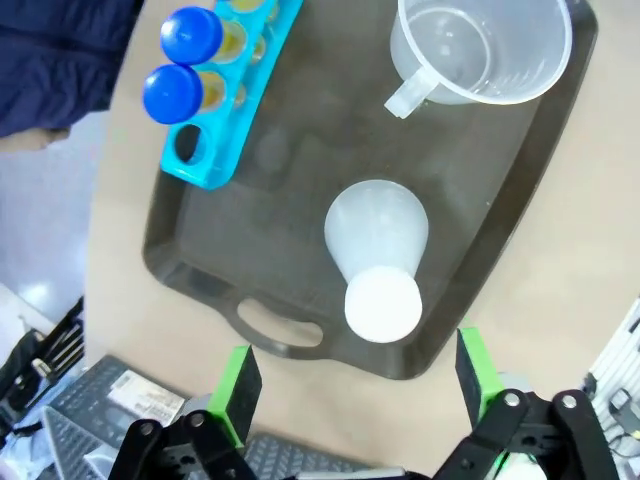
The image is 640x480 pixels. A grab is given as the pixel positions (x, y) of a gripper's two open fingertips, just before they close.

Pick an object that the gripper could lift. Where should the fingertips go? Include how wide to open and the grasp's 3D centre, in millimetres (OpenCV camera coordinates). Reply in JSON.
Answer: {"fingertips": [[325, 277], [430, 259]], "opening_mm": 58, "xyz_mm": [30, 13, 195]}

